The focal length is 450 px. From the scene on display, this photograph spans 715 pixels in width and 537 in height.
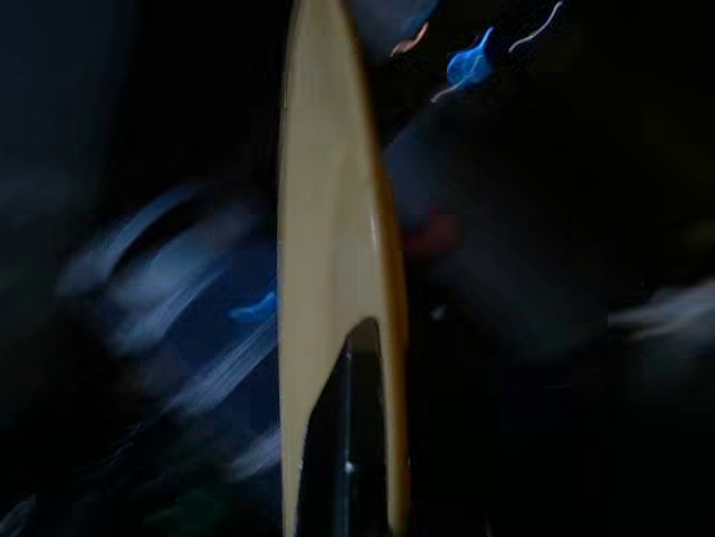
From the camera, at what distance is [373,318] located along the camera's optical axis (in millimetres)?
88

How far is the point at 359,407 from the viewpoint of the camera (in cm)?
7.7

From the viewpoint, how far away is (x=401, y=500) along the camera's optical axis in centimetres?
6.5

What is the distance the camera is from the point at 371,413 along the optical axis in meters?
0.076

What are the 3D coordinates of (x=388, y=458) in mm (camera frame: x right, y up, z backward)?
(5, -31, -70)

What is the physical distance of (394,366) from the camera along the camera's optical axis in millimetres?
80

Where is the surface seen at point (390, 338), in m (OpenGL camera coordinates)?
(0.006, -0.014, -0.083)

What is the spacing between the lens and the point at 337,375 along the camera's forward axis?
8.5 centimetres

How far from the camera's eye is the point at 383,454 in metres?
0.071

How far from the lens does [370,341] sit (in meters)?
0.088

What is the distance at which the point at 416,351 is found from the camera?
0.270 feet

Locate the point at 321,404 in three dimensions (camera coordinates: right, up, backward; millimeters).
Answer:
(-7, -27, -84)
